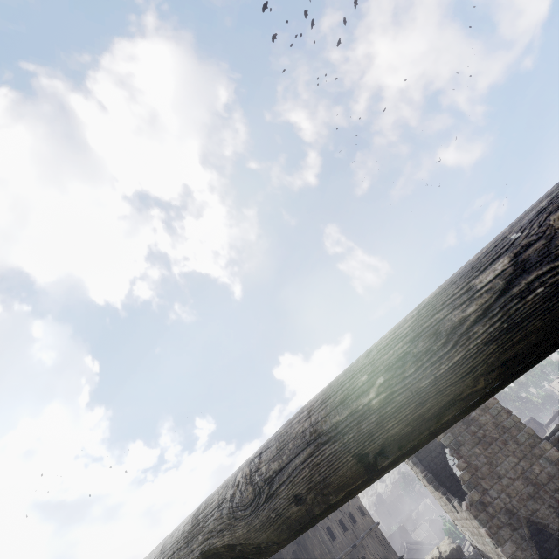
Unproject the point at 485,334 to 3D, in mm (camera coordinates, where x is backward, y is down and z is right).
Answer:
(-1033, 202, 760)

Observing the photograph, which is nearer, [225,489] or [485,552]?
[225,489]

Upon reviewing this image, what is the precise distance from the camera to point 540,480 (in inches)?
581

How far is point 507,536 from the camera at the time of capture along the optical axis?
13.8 m

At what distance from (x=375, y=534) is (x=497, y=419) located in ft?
60.1

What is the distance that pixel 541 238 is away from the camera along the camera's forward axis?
1.02m

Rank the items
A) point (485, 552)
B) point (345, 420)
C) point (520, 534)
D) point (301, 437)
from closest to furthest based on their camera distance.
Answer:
point (345, 420) < point (301, 437) < point (520, 534) < point (485, 552)

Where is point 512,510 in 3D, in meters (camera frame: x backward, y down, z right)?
(-14.34, 11.85, 11.94)

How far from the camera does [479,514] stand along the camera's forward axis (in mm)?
14531

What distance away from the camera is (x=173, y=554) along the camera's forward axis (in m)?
1.69

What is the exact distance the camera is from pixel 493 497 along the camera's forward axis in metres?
14.8

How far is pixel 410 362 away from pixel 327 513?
88cm

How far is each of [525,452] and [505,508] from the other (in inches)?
126

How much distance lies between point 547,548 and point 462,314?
27.2 meters

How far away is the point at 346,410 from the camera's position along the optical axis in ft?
4.19

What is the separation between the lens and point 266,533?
1.40 m

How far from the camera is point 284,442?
57.2 inches

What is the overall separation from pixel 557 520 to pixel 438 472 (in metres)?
7.19

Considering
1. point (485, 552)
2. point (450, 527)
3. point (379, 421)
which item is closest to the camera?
point (379, 421)

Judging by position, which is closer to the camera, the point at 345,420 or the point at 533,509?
the point at 345,420

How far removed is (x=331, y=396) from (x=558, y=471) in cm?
2200

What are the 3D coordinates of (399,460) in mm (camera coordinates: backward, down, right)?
(-1237, 802, 532)

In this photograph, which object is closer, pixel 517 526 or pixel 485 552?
pixel 517 526
